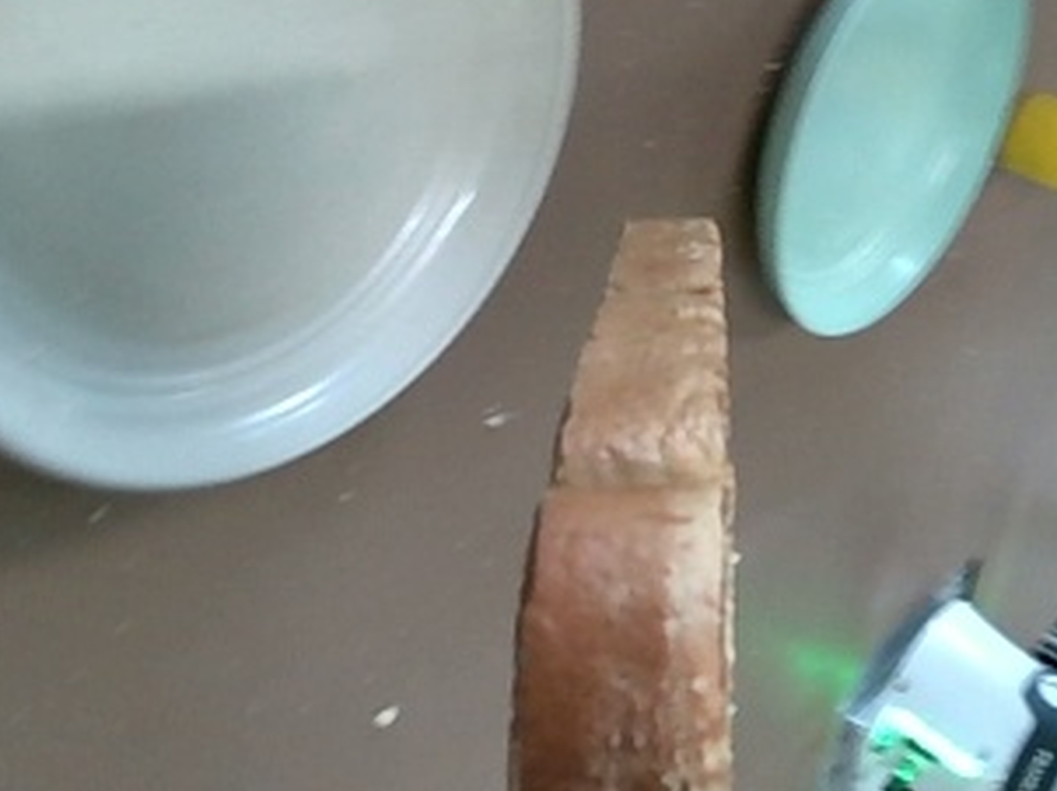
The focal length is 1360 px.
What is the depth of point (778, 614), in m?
0.81
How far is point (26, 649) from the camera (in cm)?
36.6
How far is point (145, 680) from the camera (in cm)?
40.8
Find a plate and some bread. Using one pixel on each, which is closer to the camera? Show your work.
Plate: pixel (218, 71), depth ≈ 31.9 cm
Bread: pixel (621, 743), depth ≈ 11.7 cm
Depths: 11.7 < 31.9
Answer: bread
